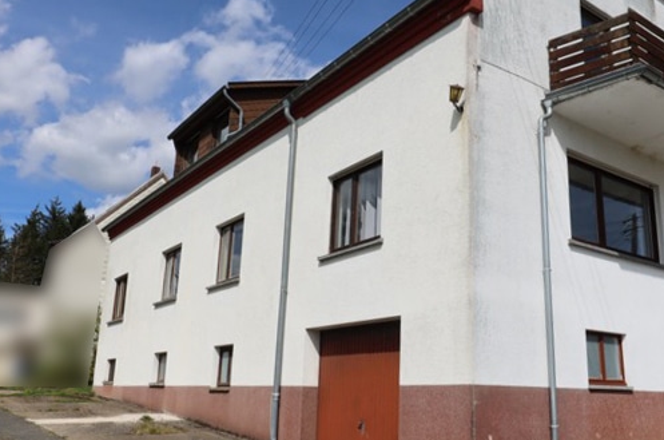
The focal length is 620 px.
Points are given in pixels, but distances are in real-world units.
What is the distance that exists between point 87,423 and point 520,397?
32.9ft

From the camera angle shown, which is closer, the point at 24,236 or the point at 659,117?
the point at 659,117

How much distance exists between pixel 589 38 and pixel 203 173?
9.81 m

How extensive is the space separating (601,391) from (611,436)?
0.67 meters

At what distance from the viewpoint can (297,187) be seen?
11753 millimetres

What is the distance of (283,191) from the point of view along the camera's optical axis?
12.2 meters

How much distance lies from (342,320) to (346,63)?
4302 millimetres

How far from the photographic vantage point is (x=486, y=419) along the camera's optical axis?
733cm

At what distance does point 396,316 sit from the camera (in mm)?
8729

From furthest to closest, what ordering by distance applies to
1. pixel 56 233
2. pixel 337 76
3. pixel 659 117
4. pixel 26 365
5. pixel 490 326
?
1. pixel 56 233
2. pixel 26 365
3. pixel 337 76
4. pixel 659 117
5. pixel 490 326

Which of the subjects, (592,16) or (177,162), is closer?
(592,16)

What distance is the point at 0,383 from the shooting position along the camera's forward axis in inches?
756

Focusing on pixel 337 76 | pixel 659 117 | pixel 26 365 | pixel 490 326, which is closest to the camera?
pixel 490 326

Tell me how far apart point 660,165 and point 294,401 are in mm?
7725

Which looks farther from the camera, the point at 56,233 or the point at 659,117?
the point at 56,233

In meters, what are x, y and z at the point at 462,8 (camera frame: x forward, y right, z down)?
(8.67, 1.84, -2.94)

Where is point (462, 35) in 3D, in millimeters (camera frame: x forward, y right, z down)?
(8586, 1825, -2544)

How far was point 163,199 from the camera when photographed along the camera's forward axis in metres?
18.4

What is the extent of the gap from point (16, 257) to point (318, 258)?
6016 cm

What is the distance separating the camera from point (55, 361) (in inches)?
827

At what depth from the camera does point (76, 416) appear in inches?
589

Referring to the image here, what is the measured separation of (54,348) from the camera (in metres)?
21.1

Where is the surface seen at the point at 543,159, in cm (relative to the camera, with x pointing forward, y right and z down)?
(881, 305, -87)
